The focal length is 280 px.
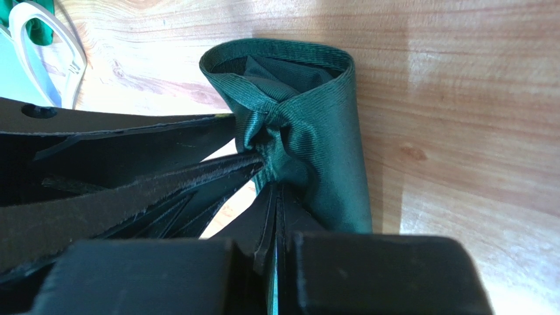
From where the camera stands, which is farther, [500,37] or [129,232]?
[129,232]

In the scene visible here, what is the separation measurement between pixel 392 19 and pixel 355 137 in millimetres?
40

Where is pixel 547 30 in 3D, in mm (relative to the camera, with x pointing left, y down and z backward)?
(-64, -30, -66)

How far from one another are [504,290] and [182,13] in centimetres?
19.9

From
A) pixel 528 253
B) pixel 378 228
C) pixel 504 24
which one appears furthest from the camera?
pixel 378 228

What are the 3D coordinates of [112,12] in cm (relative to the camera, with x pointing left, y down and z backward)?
(13.1, -11.5, -22.3)

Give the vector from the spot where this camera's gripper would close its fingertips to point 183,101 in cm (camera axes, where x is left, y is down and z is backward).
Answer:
(6.8, -5.8, -6.0)

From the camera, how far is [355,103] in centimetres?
10.2

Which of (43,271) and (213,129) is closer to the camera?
(43,271)

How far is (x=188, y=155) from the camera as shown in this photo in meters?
0.140

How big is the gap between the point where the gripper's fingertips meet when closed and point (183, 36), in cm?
10.8

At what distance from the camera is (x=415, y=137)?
0.100 meters

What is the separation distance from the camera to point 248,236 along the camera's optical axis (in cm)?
8.1

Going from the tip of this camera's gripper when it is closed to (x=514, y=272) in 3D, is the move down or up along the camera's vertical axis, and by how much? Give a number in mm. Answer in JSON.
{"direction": "down", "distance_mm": 24}

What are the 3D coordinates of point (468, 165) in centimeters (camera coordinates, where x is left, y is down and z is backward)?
(-6.3, 0.3, -9.2)

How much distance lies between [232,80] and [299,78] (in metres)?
0.028

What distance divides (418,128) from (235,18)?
0.095m

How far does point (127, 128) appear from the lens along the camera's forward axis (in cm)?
11.1

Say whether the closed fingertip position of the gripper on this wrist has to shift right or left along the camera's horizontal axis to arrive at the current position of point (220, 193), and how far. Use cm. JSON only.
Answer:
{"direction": "left", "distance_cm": 2.4}

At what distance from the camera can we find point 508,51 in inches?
2.84

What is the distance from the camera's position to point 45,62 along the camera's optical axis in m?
0.514

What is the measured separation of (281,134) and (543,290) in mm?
104

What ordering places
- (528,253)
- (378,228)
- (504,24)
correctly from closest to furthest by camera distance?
(504,24), (528,253), (378,228)

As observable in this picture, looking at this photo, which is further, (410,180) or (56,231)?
(410,180)

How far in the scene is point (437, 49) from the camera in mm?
83

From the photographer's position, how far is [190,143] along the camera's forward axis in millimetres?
134

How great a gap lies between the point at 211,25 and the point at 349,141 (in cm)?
9.9
